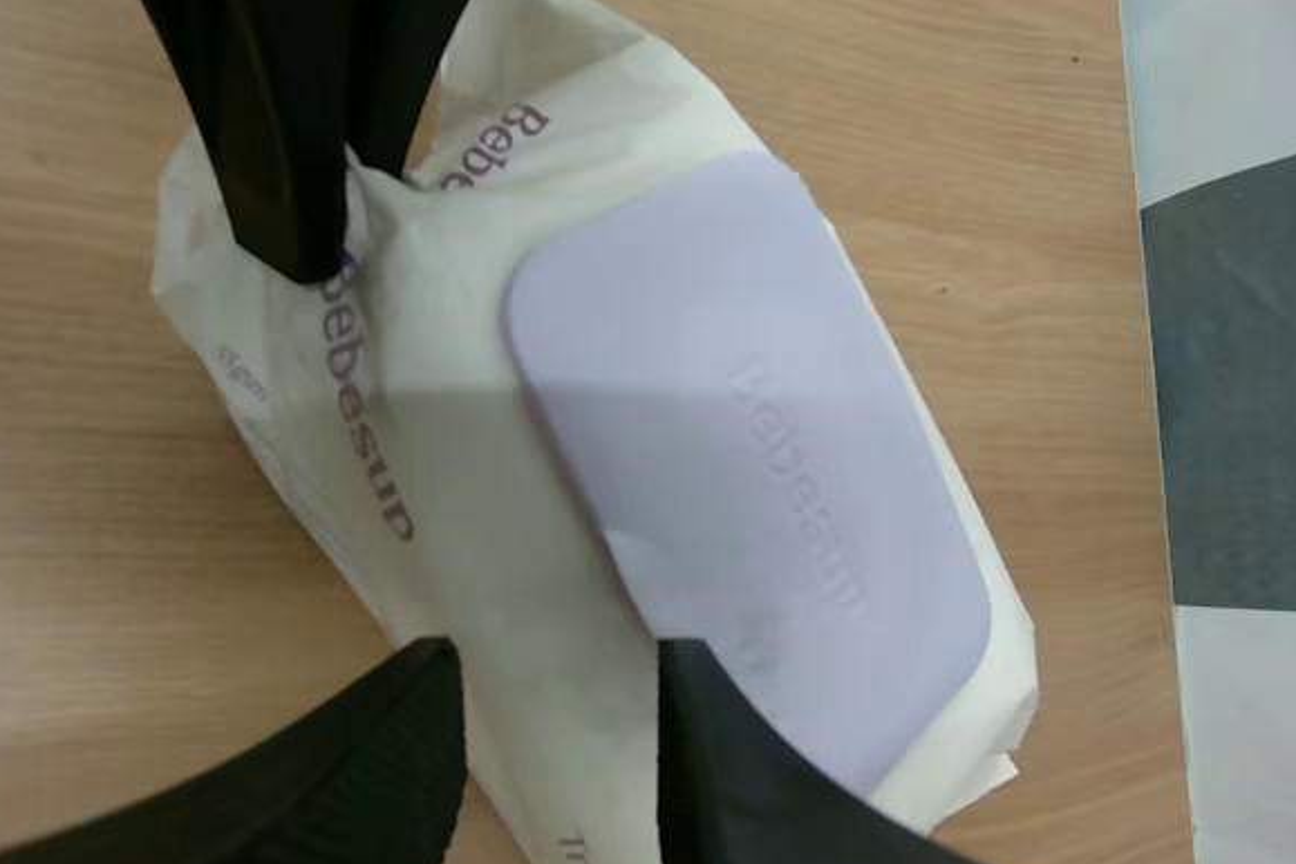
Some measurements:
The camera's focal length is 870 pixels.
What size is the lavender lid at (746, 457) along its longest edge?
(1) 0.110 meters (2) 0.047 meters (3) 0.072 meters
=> 1
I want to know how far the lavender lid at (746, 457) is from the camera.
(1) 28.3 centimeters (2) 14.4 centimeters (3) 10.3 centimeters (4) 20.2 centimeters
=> 2
